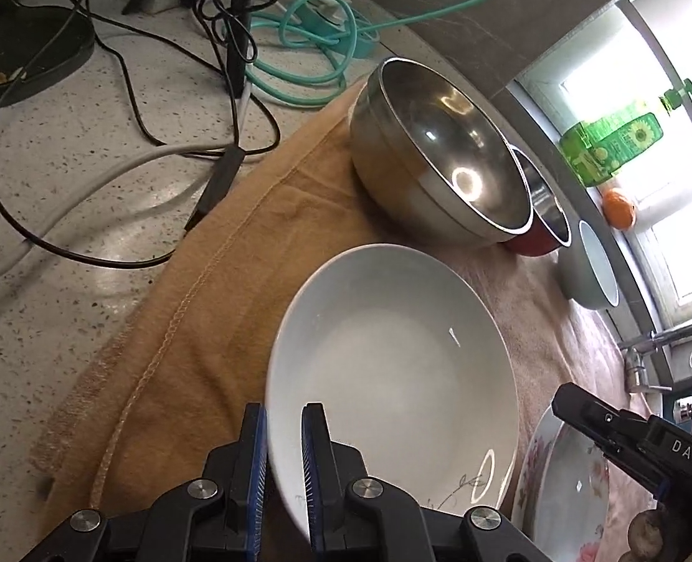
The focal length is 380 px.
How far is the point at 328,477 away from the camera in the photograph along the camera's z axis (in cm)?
8.2

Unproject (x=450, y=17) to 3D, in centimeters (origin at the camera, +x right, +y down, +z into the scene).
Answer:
(16.6, -37.8, 44.3)

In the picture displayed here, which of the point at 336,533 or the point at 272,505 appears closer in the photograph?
the point at 336,533

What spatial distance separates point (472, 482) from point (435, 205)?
0.17 m

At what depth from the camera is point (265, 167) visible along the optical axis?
0.22 meters

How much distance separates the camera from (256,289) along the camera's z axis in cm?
18.7

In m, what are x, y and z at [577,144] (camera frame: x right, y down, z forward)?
(0.373, -0.219, 0.500)

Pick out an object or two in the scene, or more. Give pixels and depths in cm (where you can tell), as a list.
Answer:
- orange (618, 207)
- tan cloth (197, 374): 15.3 cm
- green bottle (609, 142)
- plain white plate (390, 361): 21.9 cm

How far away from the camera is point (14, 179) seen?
159 millimetres

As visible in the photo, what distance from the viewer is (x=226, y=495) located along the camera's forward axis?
0.236 feet

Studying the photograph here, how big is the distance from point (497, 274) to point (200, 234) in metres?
0.25

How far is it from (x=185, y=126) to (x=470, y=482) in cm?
30.9

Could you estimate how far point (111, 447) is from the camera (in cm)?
11.7

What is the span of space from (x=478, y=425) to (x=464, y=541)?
180mm

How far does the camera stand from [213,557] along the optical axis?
0.193ft

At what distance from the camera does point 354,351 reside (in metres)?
0.21

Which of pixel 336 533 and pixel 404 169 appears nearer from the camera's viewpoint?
pixel 336 533

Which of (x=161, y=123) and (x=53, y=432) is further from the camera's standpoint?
(x=161, y=123)
